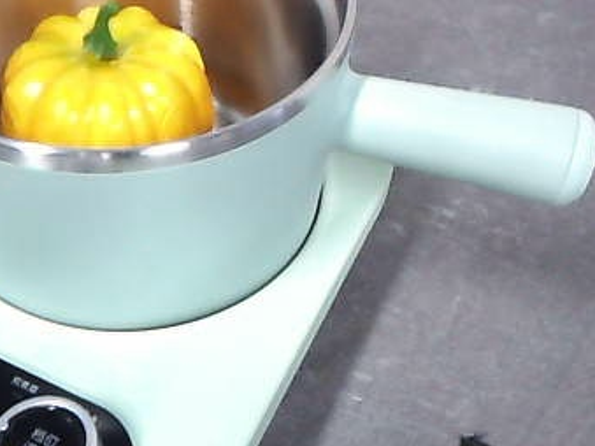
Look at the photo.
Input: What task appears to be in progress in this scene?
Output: Placing items in a pot
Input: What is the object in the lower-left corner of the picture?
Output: A round control knob
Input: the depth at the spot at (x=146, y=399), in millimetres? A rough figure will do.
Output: 256 millimeters
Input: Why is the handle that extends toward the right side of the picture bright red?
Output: The handle is not bright red; it is a pale mint green.
